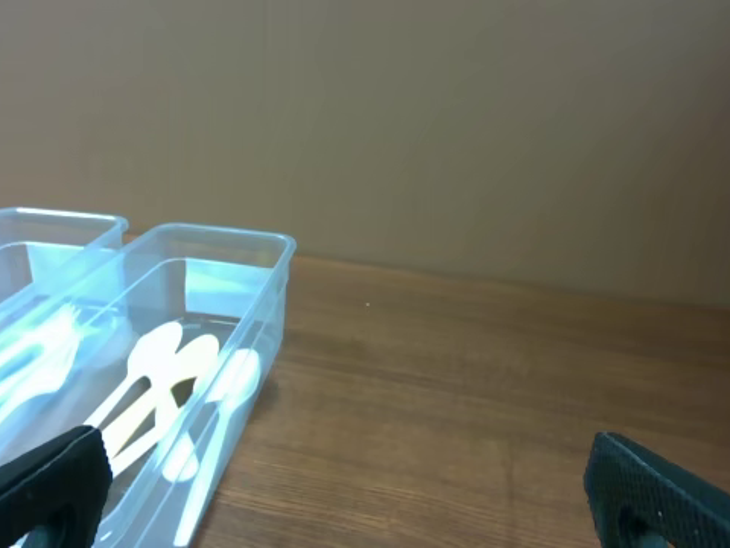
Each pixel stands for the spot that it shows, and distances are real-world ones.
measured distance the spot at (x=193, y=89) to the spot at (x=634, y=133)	19.7 inches
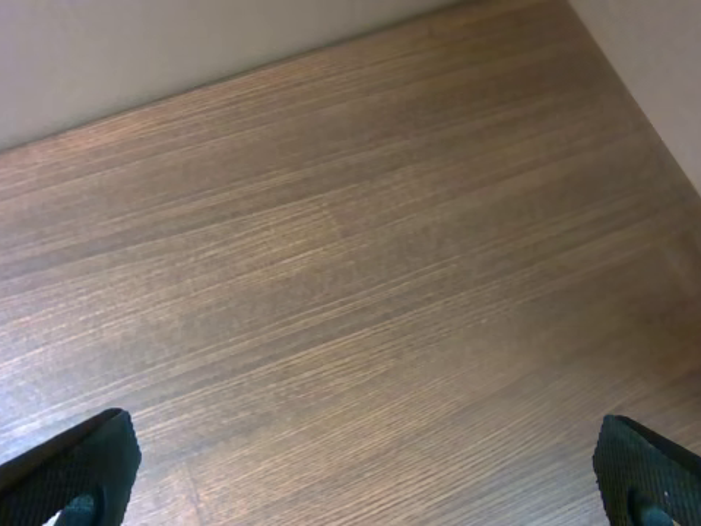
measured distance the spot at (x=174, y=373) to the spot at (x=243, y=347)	2.1 inches
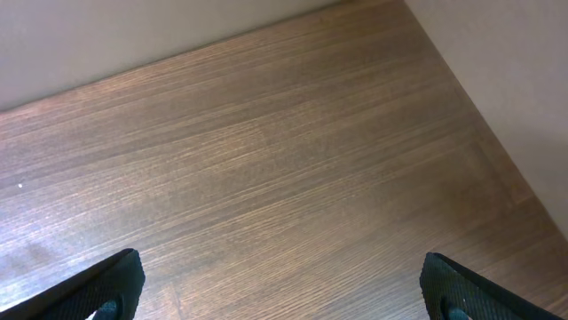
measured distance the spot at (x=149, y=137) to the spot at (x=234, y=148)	4.5 inches
